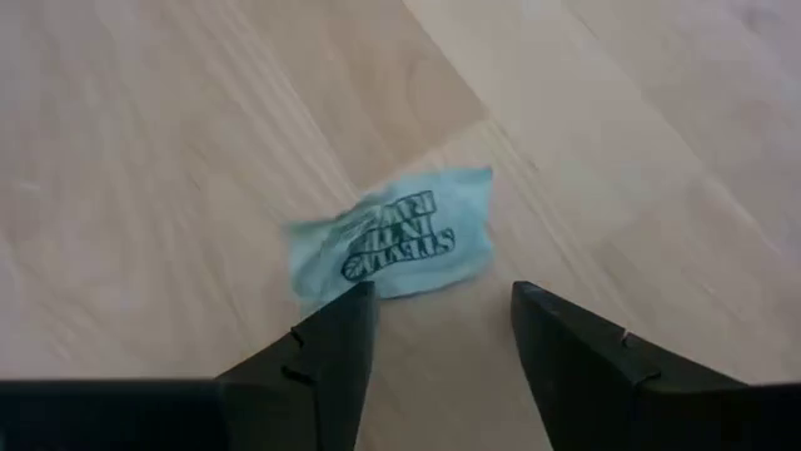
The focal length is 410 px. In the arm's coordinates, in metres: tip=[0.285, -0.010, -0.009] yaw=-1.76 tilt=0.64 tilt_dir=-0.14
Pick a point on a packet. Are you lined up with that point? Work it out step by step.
Packet: at (393, 236)
Spot straight below the gripper: (441, 297)
Error right in the image ~ -0.012 m
Error up in the image ~ 0.017 m
Image right, in the arm's axes = (cos(yaw), sin(yaw)) = (cos(-1.76), sin(-1.76)) = (-0.188, -0.982)
Image up, in the arm's axes = (-sin(yaw), cos(yaw)) = (0.982, -0.188)
Move = error right * image right + error up * image up = -0.012 * (-0.188, -0.982) + 0.017 * (0.982, -0.188) = (0.019, 0.009) m
Goal = tip + move = (0.285, -0.010) + (0.019, 0.009) = (0.304, -0.001) m
Length of the move = sqrt(0.019**2 + 0.009**2) = 0.021 m
Lined up (within 0.02 m)? 0.021 >= 0.02, so no
